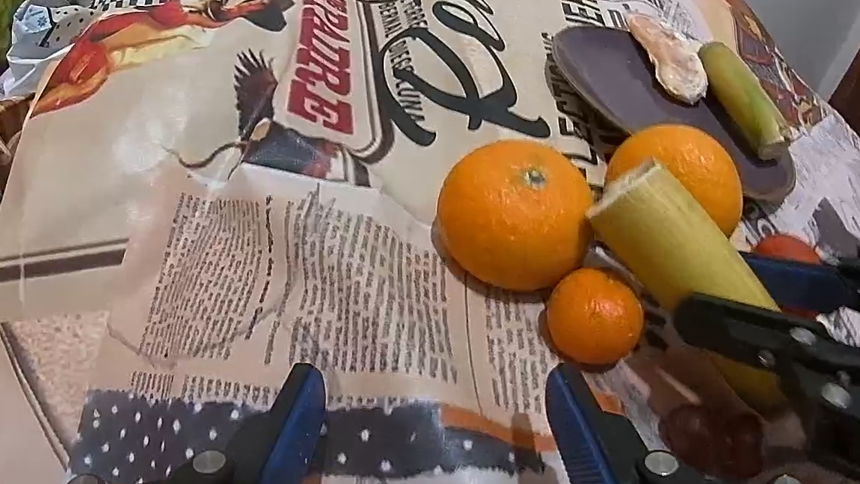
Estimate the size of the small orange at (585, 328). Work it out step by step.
Actual size ≈ 3.5 cm
Edges: (560, 356), (625, 284)
Size in the image = √((625 - 560)² + (356 - 284)²) = 97 px
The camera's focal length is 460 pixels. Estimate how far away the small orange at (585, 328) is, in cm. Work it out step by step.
Distance from the camera = focal length · actual size / size in the image = 460 · 3.5 / 97 = 16.6 cm
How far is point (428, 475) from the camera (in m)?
0.12
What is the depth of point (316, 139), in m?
0.20
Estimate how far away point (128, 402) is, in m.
0.15
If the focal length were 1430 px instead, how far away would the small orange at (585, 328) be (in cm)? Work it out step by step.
Distance from the camera = focal length · actual size / size in the image = 1430 · 3.5 / 97 = 51.6 cm
